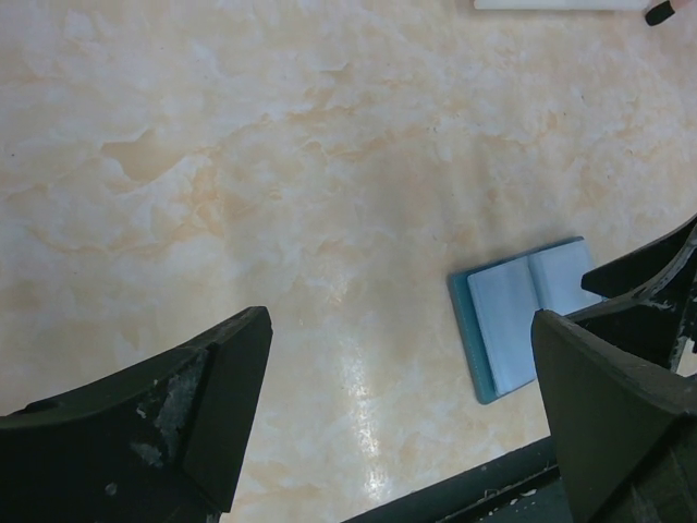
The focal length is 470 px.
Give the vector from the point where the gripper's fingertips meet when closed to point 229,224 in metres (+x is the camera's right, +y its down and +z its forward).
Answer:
(-0.089, -0.042, 0.153)

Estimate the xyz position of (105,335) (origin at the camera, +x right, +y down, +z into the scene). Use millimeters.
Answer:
(-131, 40, 268)

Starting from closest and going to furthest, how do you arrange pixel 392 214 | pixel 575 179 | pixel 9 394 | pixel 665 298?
pixel 665 298 < pixel 9 394 < pixel 392 214 < pixel 575 179

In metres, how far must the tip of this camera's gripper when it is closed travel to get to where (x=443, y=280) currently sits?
0.218

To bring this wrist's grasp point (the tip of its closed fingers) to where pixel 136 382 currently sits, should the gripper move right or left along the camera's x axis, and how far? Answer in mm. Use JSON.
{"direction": "left", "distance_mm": 54}

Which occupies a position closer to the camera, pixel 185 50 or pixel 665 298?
pixel 665 298

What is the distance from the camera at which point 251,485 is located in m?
0.287

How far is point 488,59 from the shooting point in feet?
1.326

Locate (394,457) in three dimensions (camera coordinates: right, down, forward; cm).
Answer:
(3.3, 13.6, 32.5)

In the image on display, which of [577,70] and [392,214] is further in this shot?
[577,70]

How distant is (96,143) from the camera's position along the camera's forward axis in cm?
27.8

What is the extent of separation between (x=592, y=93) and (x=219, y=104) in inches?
14.65

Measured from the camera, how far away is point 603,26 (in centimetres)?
47.8

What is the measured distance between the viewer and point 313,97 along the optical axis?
33.4 cm

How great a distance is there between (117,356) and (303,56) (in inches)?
8.95

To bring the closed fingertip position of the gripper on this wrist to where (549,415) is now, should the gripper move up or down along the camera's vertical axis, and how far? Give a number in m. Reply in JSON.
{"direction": "down", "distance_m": 0.023}

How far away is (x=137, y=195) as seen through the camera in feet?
0.929

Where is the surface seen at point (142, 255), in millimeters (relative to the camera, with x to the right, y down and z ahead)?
(-116, -3, 280)

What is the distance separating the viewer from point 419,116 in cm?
36.8

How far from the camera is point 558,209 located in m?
0.416

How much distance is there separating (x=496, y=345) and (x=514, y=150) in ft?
0.571

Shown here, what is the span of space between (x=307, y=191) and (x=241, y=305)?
88mm

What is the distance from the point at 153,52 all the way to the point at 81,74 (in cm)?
4.2

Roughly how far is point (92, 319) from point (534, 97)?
39.2 cm

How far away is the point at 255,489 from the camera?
288 millimetres

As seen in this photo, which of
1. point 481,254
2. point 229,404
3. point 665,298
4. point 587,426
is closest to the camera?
point 587,426

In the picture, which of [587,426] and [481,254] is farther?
[481,254]
